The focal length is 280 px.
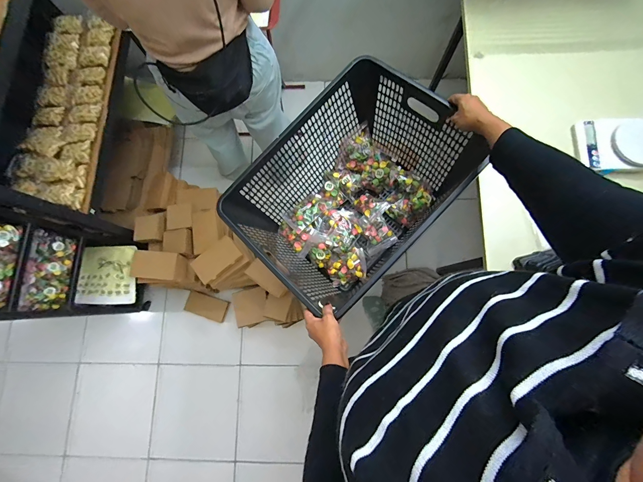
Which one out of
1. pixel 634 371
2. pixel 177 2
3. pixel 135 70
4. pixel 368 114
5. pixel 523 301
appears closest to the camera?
pixel 634 371

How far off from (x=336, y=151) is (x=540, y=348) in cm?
79.3

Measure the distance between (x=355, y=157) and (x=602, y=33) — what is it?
2.391 ft

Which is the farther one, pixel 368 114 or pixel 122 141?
pixel 122 141

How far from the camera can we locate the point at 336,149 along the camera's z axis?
0.894m

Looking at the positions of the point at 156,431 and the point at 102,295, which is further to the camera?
the point at 156,431

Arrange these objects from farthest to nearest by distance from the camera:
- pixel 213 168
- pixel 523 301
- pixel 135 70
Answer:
pixel 213 168 > pixel 135 70 > pixel 523 301

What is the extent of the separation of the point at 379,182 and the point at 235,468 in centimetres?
133.2

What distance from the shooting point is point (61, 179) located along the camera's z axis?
0.939 meters

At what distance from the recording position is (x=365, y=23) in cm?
129.8

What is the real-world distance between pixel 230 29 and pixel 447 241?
108.4cm

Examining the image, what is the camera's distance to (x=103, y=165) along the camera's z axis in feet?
4.015

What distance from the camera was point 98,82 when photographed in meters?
1.048

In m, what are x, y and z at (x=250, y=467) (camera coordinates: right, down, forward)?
(-0.305, 0.973, 1.220)

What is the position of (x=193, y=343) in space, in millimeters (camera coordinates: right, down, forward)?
(-607, 484, 1344)

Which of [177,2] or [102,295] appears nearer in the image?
[177,2]

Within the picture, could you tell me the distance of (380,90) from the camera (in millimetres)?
752

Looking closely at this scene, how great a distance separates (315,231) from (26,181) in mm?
994

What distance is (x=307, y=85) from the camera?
1.548 meters

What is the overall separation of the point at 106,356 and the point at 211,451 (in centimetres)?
66.4

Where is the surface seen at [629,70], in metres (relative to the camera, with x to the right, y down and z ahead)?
(0.839, -0.464, 0.775)

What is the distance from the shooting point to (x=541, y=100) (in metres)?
0.979

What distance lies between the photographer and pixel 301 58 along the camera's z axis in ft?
4.723
